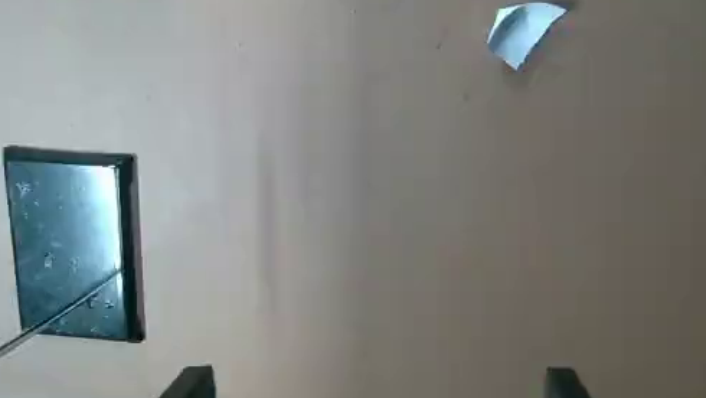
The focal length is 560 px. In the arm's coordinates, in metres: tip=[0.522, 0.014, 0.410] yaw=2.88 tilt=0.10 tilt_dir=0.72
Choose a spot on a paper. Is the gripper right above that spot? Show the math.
Paper: pixel (520, 25)
Going straight down, the gripper lands at: (430, 153)
Gap right in the image ≈ 0.085 m
Gap up in the image ≈ 0.122 m
Image right, in the arm's axes = (cos(yaw), sin(yaw)) = (cos(2.88), sin(2.88)) = (-0.966, 0.259)
Image up, in the arm's axes = (-sin(yaw), cos(yaw)) = (-0.259, -0.966)
Move = gap right × image right + gap up × image up = 0.085 × (-0.966, 0.259) + 0.122 × (-0.259, -0.966) = (-0.114, -0.096) m
New position = tip + move = (0.522, 0.014) + (-0.114, -0.096) = (0.408, -0.082) m
Length of the move = √((-0.114)² + (-0.096)²) = 0.149 m
Lined up (within 0.02 m)? 0.149 ≥ 0.02, so no
